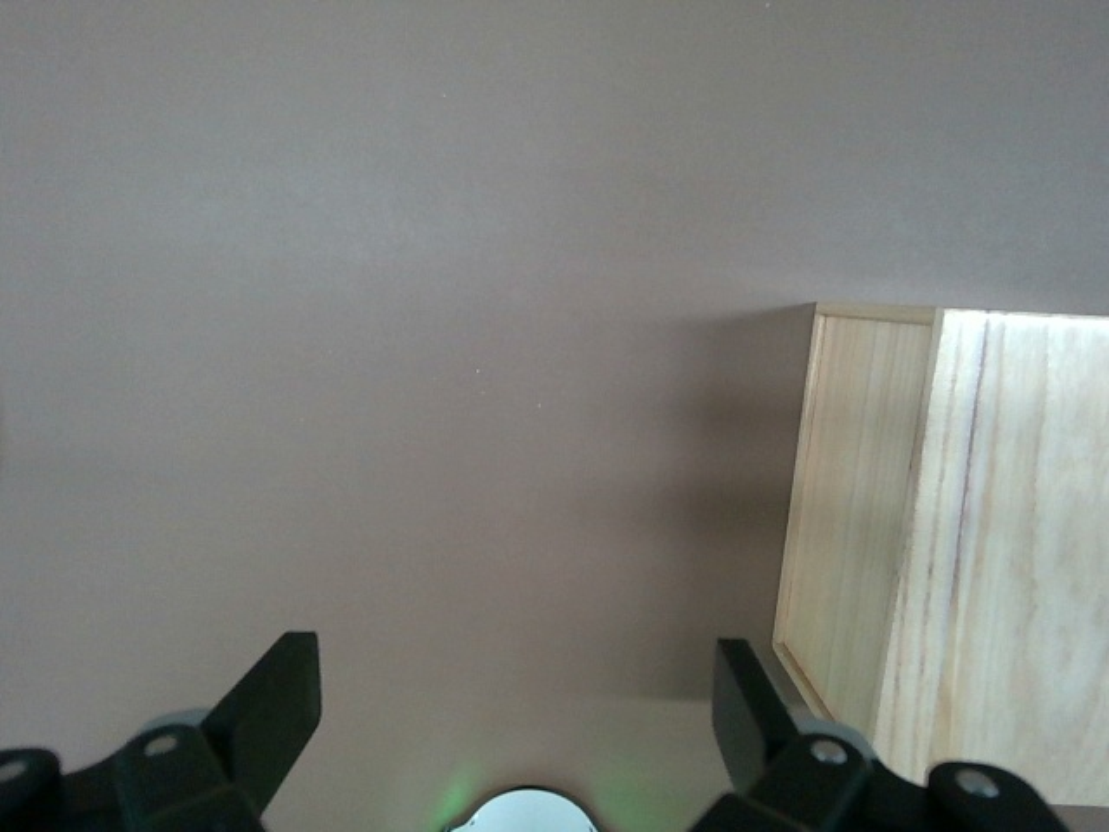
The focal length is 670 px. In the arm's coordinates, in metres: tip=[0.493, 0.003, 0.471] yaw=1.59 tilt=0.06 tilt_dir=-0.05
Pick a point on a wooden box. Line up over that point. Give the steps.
Wooden box: at (945, 555)
Going straight down, the gripper lands at: (551, 415)
Error right in the image ≈ 0.263 m
Error up in the image ≈ -0.072 m
Image right, in the arm's axes = (cos(yaw), sin(yaw)) = (cos(1.59), sin(1.59)) = (-0.019, 1.000)
Image up, in the arm's axes = (-sin(yaw), cos(yaw)) = (-1.000, -0.019)
Move = error right · image right + error up · image up = 0.263 · (-0.019, 1.000) + (-0.072) · (-1.000, -0.019) = (0.067, 0.264) m
New position = tip + move = (0.493, 0.003) + (0.067, 0.264) = (0.560, 0.267) m
Length of the move = √(0.067² + 0.264²) = 0.272 m
Lined up before moving (within 0.02 m)? 0.272 ≥ 0.02, so no
